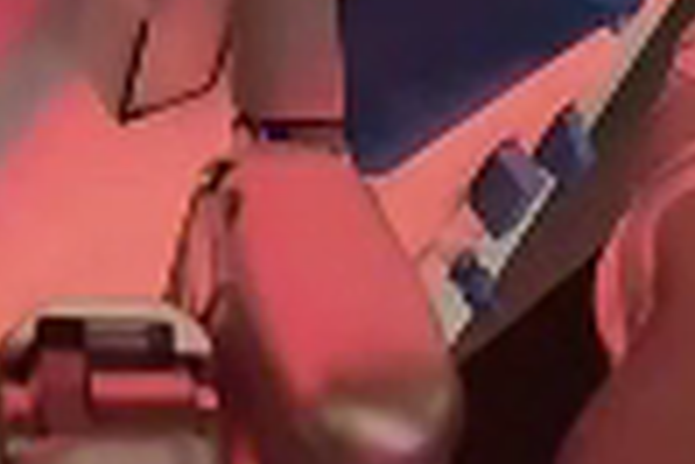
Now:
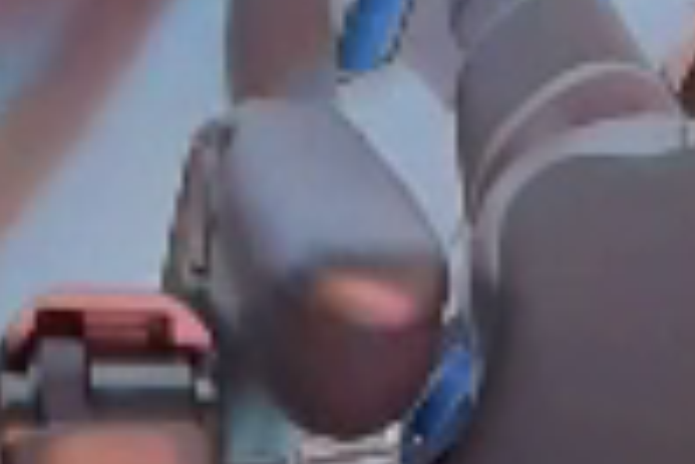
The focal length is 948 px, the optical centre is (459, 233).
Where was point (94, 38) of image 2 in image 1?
out of view
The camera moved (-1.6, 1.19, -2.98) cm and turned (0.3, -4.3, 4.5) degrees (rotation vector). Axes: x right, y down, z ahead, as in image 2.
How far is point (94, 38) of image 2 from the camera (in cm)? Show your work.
Same point in image 1: out of view, so can't triangulate
Estimated depth ≈ 13.1 cm
